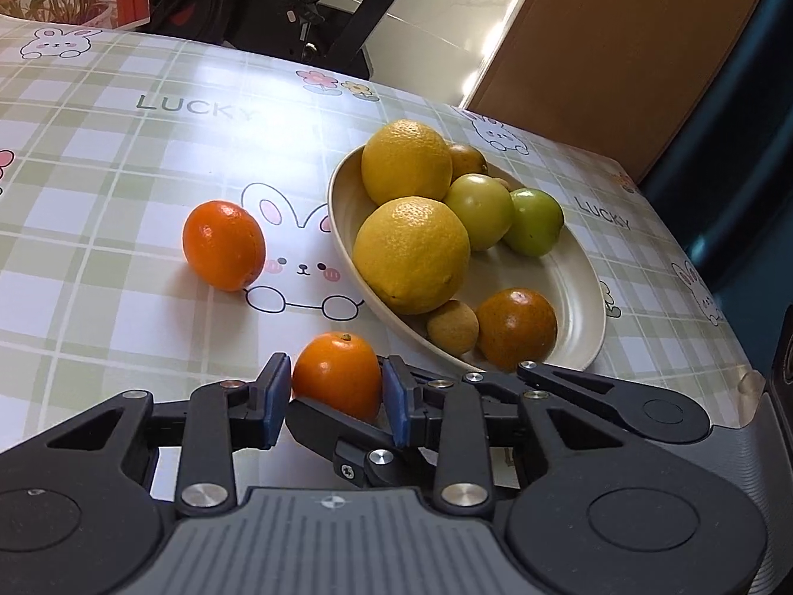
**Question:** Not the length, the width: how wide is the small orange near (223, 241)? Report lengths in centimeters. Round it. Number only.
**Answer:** 4

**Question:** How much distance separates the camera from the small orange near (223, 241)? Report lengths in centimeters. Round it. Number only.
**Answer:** 19

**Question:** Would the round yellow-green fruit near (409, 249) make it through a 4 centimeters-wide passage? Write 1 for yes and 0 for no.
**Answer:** 0

